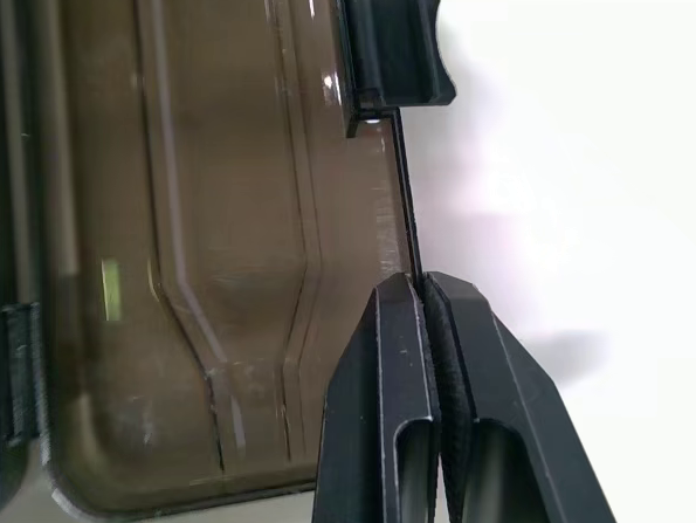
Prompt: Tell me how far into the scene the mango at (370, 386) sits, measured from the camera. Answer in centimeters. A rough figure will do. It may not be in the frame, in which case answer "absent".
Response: absent

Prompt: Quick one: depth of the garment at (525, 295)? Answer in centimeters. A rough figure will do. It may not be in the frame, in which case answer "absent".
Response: absent

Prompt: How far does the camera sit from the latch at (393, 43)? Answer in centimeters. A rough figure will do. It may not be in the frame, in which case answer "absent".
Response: The latch at (393, 43) sits about 11 centimetres away.

